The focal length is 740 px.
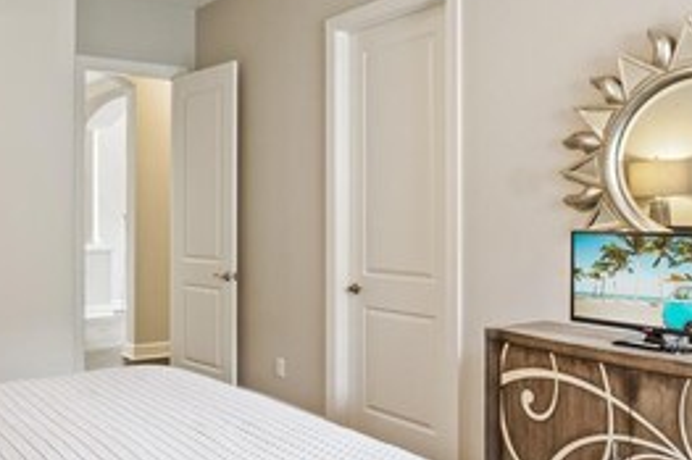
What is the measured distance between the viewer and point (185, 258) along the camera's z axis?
4990mm

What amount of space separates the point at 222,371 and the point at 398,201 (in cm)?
173

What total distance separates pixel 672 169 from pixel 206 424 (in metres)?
1.78

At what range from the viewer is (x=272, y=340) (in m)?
4.43

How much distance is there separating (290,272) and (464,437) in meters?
1.42

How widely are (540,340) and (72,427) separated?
153cm

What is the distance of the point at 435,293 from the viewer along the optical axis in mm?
3509

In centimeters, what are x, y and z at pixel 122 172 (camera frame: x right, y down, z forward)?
(-253, -65, 800)

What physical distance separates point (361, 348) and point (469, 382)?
741 mm

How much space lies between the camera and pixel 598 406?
242 centimetres

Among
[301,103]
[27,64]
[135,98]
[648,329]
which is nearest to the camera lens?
[648,329]

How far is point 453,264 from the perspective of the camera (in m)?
3.32

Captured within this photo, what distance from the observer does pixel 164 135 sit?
20.9 feet

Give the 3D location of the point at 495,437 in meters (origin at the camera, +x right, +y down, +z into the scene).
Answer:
(0.49, 0.72, 2.72)

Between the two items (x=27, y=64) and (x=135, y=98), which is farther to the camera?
(x=135, y=98)

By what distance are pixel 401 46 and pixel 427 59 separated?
0.20 metres

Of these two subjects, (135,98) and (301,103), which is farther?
(135,98)

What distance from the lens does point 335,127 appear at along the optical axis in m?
3.95

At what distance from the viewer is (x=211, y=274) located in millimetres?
4755

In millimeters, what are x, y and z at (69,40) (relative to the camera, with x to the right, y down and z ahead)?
(-1418, -970, 3590)

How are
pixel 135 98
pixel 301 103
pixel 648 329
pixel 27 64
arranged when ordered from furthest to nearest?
pixel 135 98
pixel 301 103
pixel 27 64
pixel 648 329

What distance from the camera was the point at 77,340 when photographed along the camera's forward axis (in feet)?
12.1

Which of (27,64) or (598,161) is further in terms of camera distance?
(27,64)
